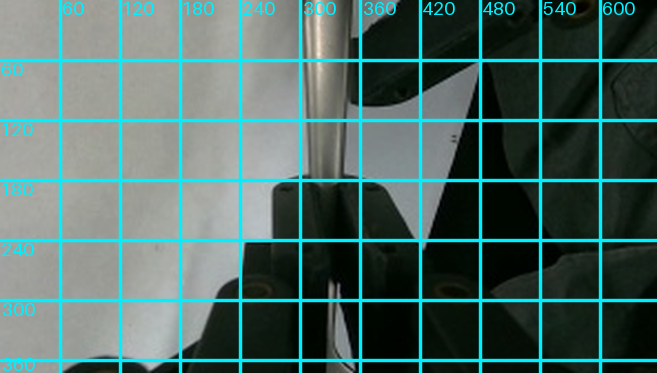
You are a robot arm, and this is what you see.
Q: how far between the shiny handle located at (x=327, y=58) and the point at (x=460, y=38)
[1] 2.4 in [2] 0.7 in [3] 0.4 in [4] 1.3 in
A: 4
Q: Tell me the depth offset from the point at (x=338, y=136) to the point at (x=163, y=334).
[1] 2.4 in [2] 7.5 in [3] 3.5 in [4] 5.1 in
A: 1
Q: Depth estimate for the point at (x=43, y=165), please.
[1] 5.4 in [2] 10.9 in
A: 1
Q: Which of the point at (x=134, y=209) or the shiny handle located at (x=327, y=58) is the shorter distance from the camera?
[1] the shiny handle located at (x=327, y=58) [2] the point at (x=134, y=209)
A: 1
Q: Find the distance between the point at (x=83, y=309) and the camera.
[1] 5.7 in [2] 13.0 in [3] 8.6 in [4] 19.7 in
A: 1
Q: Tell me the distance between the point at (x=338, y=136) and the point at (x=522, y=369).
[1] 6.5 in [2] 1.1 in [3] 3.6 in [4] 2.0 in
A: 4
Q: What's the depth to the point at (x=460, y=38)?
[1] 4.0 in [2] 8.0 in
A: 1
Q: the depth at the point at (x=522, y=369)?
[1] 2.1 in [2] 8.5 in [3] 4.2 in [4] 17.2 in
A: 1
